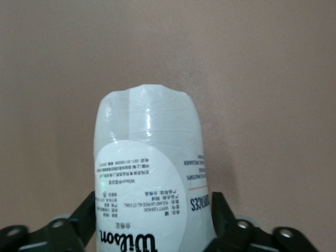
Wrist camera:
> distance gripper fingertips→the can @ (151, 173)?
Distance is 2.8 inches.
